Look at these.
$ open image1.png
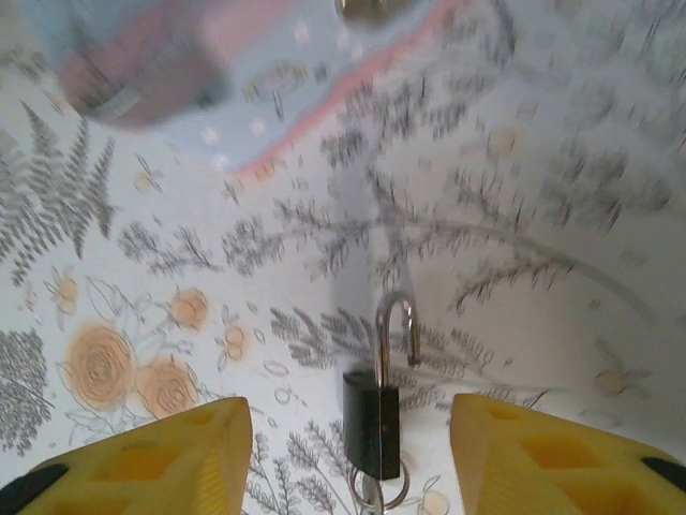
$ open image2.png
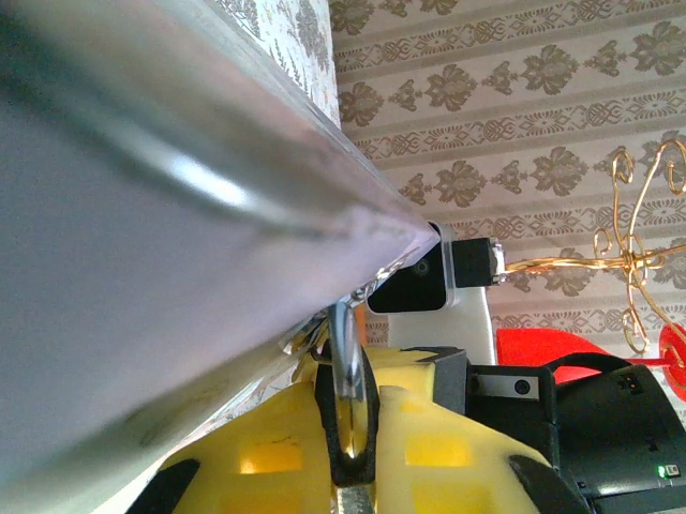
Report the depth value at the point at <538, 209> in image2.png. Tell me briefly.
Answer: 23.0 in or so.
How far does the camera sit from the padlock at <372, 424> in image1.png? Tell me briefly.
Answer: Somewhere near 5.4 in.
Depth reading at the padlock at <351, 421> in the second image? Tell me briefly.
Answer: Around 3.1 in.
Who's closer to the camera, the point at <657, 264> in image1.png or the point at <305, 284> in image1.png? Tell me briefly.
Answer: The point at <657, 264> in image1.png is the nearer one.
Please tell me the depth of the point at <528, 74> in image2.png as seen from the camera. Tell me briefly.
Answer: Depth: 22.8 in.
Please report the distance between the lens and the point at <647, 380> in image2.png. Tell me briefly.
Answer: I'd estimate 8.0 in.
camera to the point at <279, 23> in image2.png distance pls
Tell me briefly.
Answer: The depth is 15.5 in.
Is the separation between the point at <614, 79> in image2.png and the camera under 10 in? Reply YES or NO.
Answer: NO
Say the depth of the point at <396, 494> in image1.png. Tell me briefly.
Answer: It's roughly 6.0 in from the lens.
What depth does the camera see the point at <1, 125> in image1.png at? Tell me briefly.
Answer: Approximately 9.0 in.
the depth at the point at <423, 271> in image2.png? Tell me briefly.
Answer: It's about 7.6 in away.
